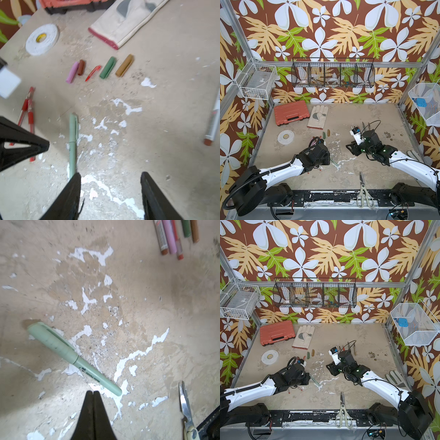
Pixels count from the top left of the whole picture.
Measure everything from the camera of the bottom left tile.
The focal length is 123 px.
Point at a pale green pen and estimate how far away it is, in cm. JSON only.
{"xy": [69, 357], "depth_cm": 14.1}
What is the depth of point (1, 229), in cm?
12.1
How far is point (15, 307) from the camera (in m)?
0.123
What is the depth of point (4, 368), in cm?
11.6
